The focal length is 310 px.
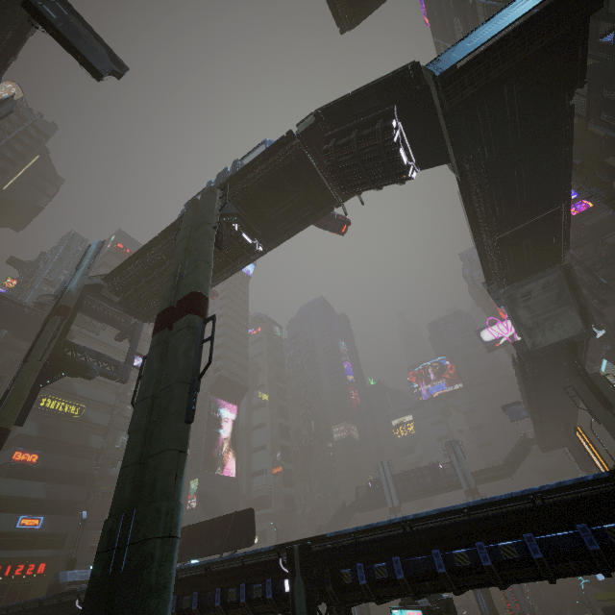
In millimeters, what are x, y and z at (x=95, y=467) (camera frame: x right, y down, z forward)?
(-27455, 20731, 39844)

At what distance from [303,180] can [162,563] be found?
18.3 meters

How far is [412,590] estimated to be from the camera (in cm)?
976

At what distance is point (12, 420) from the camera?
17.4 metres

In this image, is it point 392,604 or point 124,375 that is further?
point 392,604

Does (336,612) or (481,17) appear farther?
(481,17)

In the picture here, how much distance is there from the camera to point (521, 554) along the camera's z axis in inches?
339

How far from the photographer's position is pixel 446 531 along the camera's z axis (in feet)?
31.4

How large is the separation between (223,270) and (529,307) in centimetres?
2472

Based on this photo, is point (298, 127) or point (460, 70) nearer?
point (460, 70)

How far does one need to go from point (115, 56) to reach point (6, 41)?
42.8 ft

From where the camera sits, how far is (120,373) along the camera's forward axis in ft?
82.1

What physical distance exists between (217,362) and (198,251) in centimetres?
5747

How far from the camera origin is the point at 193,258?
12.6 m

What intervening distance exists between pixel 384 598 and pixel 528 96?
21.2 metres

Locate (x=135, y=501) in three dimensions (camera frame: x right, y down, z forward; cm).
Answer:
(-423, 475, 754)

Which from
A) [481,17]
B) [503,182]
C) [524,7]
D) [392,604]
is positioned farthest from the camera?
[392,604]

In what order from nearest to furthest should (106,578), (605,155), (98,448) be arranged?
(106,578)
(605,155)
(98,448)

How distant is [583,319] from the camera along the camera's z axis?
24.9 metres

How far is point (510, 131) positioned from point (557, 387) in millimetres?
30477

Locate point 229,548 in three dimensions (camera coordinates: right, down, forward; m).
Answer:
(-4.99, 15.35, 19.61)

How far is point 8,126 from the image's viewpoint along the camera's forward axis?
52562mm

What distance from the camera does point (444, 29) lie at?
3659 centimetres
